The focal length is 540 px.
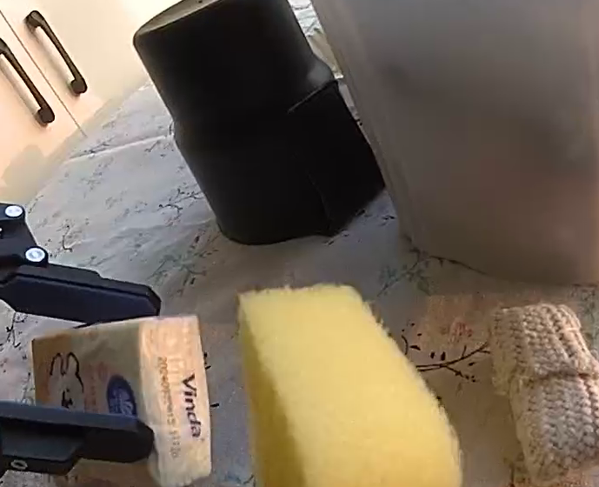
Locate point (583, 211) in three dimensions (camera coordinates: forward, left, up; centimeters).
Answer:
(15.7, -9.1, 1.5)

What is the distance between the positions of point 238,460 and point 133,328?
2.30 inches

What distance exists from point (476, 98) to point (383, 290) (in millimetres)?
86

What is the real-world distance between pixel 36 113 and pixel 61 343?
0.490m

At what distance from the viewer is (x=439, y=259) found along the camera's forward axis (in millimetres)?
207

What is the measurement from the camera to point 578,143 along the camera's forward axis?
0.144 metres

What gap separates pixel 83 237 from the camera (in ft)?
1.162

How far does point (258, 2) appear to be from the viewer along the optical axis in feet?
0.670

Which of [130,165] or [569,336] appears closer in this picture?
[569,336]

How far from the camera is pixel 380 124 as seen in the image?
0.180 metres

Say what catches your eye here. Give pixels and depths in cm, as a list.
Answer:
- frosted white bin (500, 104): 14.8 cm
- yellow sponge (352, 461): 7.6 cm
- black cylinder (248, 104): 21.9 cm

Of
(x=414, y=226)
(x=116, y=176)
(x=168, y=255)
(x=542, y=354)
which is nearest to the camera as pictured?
(x=542, y=354)

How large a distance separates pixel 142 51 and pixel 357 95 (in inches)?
3.98

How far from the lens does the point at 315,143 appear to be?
23.1 centimetres

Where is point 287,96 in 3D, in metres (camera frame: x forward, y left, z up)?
(0.221, 0.006, 0.063)

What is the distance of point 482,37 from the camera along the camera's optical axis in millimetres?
138

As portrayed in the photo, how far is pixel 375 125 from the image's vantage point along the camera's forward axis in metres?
0.182

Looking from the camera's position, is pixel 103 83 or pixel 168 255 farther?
pixel 103 83
